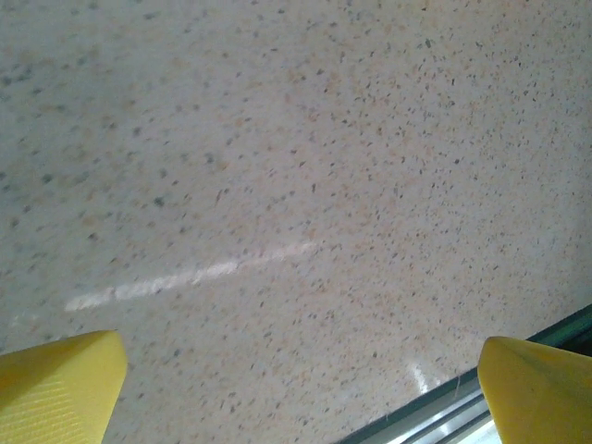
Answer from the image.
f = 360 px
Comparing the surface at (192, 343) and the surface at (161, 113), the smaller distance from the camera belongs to the surface at (161, 113).
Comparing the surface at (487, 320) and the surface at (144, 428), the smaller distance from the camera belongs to the surface at (144, 428).
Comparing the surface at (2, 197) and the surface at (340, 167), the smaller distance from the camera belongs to the surface at (2, 197).
